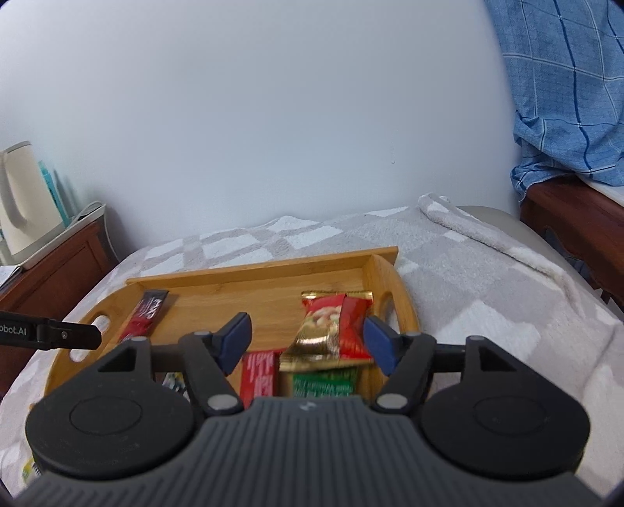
- Which is closer to the camera if you compare the spot at (326,105) and the green packet seen at (324,384)?
= green packet seen at (324,384)
- Camera-wise, the spot at (187,202) or the red-and-gold nut bag seen at (334,328), which is closer?
= red-and-gold nut bag seen at (334,328)
- In this image, is the spot at (215,489) over 0.06 meters away from the camera? Reply YES or NO.
= NO
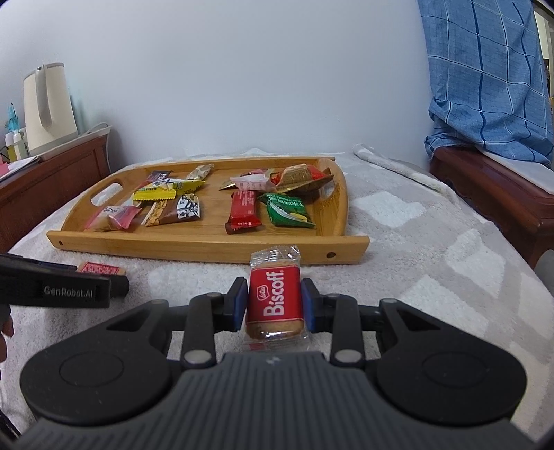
- Which is closer to the camera if you compare the spot at (239,180) and the Biscoff packet seen at (274,301)?
= Biscoff packet seen at (274,301)
- Camera-wise, the spot at (185,149) or the spot at (287,206), which is closer?
= spot at (287,206)
- In this image, is the spot at (272,309) over 0.06 meters away from the camera? Reply YES or NO.
= YES
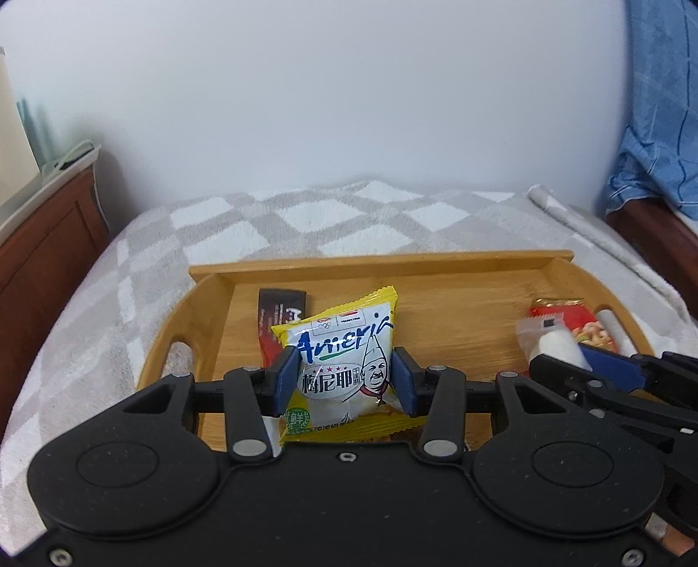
- Which is closer to the camera if you compare the spot at (450,121) and the printed chef seen at (375,373)?
= printed chef seen at (375,373)
- Camera-wise, the spot at (230,162) or the spot at (462,233), which is closer?
= spot at (462,233)
- In this image, is the spot at (270,384) over 0.2 meters away from the camera? Reply YES or NO.
= NO
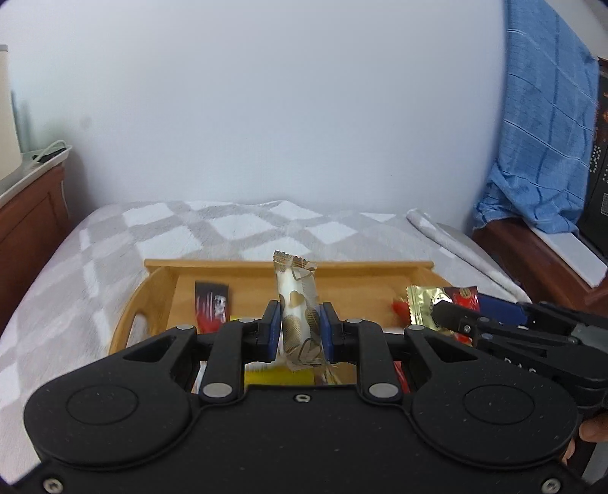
- Which is closer to the camera if you compare the checked bed cover seen at (114,242) and the white snack bar seen at (296,304)?
= white snack bar
- Camera-wise, the wooden tray seen at (166,283) or the spot at (413,118), which is closer?
= wooden tray seen at (166,283)
- In this image, is the spot at (381,248) over 0.75 meters away from the camera? Reply YES or NO.
= NO
